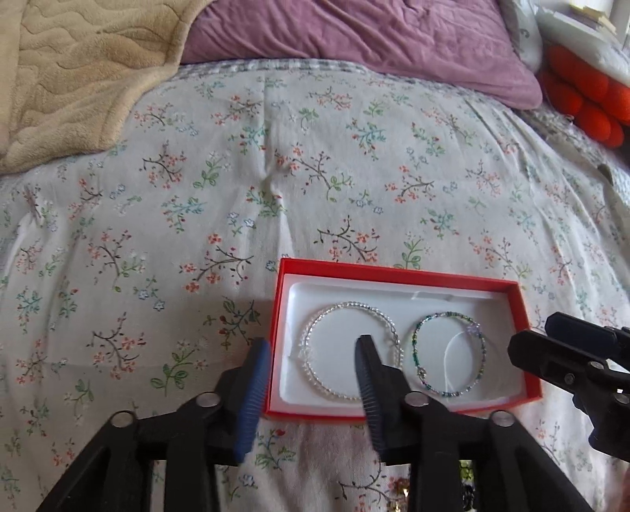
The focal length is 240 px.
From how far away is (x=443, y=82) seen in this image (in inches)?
18.06

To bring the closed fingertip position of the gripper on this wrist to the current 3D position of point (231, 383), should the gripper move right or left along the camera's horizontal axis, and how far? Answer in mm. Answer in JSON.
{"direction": "left", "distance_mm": 26}

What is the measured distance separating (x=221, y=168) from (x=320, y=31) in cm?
36.0

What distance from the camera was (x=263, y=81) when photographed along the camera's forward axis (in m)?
0.332

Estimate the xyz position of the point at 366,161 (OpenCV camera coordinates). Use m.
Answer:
(0.056, -0.113, 0.298)

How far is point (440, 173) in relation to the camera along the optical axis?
30.8 centimetres

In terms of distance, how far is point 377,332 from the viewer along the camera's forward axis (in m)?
0.179

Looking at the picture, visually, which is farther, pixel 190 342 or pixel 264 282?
pixel 264 282

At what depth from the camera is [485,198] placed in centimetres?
30.1

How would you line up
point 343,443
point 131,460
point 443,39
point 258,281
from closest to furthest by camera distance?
point 131,460, point 343,443, point 258,281, point 443,39

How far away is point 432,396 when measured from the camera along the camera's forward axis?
0.514 feet

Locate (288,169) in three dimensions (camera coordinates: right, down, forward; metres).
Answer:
(-0.027, -0.097, 0.281)

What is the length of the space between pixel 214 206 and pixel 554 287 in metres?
0.379

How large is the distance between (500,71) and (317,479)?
2.510 ft

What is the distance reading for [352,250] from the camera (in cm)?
24.8

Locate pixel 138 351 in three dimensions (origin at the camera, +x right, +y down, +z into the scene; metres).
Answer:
(-0.133, 0.065, 0.180)

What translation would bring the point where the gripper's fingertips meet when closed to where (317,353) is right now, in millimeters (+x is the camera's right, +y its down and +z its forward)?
(1, 18, 37)

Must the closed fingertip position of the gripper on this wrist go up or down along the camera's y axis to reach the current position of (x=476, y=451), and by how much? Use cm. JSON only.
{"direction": "down", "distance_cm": 1.7}

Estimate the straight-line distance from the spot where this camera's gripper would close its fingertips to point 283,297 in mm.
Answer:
52

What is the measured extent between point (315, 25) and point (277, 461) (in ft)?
2.010

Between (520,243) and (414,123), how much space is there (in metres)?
0.197

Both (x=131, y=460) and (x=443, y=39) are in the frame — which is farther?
(x=443, y=39)

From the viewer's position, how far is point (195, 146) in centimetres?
28.0

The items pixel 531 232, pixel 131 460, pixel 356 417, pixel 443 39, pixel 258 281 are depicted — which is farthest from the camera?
pixel 443 39

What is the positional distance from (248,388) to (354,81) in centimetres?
41.2

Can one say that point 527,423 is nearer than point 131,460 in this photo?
No

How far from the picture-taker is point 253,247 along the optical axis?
23.8cm
